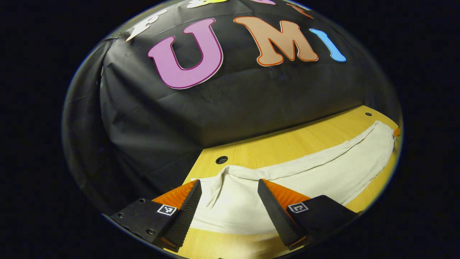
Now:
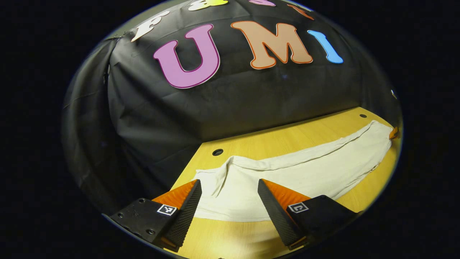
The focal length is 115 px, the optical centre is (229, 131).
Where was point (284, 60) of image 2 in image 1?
[291, 57]
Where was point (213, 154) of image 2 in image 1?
[217, 162]
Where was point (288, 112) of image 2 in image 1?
[295, 113]
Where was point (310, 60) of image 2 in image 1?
[316, 58]
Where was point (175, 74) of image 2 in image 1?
[172, 73]
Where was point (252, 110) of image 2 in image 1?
[258, 111]
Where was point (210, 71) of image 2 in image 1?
[212, 68]
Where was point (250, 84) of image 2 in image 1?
[256, 83]
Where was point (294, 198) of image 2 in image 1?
on the gripper
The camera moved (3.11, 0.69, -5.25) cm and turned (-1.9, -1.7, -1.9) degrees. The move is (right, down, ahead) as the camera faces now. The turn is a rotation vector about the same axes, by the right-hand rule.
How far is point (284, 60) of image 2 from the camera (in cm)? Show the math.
Match in image 1: (291, 57)
Lens distortion: too large to triangulate
Depth by eye ≈ 33.6 cm
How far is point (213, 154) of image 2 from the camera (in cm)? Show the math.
Match in image 1: (217, 162)
Lens distortion: too large to triangulate
Depth by eye ≈ 50.5 cm
